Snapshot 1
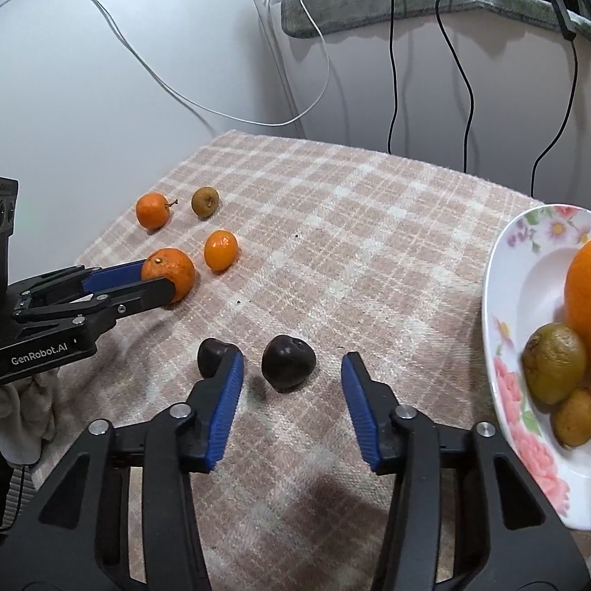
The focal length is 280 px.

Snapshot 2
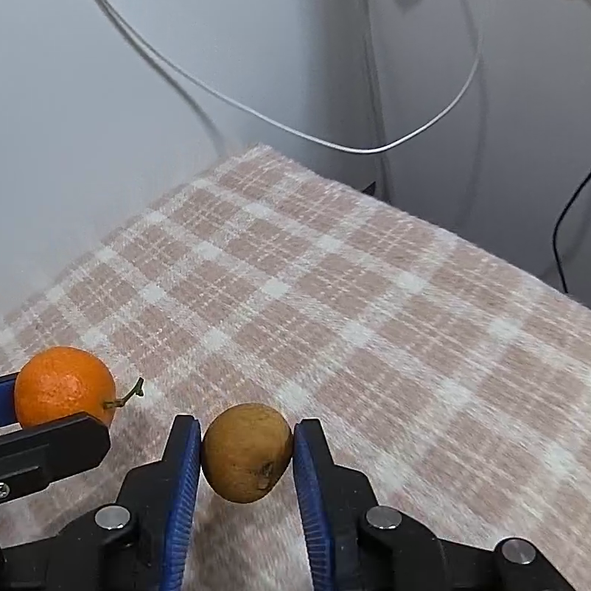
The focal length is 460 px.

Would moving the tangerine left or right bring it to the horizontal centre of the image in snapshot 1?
right
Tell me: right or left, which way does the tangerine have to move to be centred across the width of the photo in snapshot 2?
right
